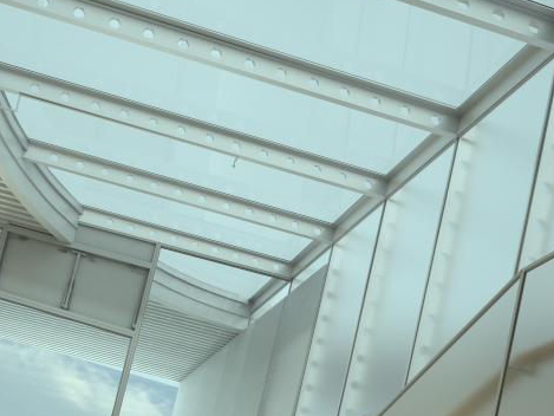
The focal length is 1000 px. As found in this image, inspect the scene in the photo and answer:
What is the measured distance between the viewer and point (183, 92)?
10563 mm

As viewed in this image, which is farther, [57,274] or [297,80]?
[57,274]

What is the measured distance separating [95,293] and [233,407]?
2.41 meters

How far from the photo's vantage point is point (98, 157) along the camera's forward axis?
489 inches

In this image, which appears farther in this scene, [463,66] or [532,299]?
[463,66]

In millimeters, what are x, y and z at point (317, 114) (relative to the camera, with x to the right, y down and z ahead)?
(385, -854, 10505)

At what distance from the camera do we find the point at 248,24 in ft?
30.4

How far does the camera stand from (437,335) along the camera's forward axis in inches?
342

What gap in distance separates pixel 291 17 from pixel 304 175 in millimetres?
2558

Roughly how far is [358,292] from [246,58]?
301 cm

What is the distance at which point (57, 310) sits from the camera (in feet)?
44.1

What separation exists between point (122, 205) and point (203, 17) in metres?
4.90

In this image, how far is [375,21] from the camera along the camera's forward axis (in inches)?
351

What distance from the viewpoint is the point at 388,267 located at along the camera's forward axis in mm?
10625

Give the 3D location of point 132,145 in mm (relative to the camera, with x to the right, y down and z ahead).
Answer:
(-1623, -651, 11943)

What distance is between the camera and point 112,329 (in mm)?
13569

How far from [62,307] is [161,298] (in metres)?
1.35

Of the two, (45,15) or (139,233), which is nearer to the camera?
(45,15)

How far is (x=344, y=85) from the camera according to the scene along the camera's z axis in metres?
9.79

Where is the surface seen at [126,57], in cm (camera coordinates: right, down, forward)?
(-140, -133, 1011)

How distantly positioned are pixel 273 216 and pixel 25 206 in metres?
3.06

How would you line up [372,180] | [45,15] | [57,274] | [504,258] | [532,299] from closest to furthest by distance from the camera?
[532,299] → [504,258] → [45,15] → [372,180] → [57,274]

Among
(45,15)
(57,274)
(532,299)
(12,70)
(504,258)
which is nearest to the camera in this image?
(532,299)
